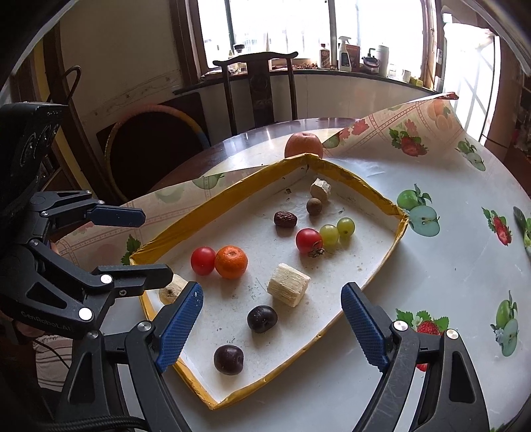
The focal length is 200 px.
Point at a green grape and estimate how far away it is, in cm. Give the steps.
Position in the image: (329, 233)
Endpoints: (326, 224), (333, 246)
Span in the image = √((333 − 326)² + (246 − 224)²) = 23 px
True span ≈ 2.7 cm
Depth = focal length × true span ÷ span in the image = 200 × 2.7 ÷ 23 = 23.5 cm
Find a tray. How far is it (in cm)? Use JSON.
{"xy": [238, 216], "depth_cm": 28.2}
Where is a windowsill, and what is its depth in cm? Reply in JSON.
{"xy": [214, 78], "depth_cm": 89.5}
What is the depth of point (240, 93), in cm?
96.1
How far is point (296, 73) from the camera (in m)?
0.935
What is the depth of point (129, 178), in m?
1.214
